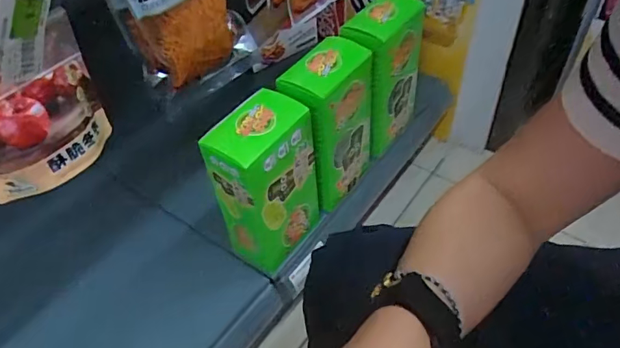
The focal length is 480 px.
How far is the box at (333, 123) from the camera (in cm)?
71.6
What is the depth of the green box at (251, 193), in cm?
65.4
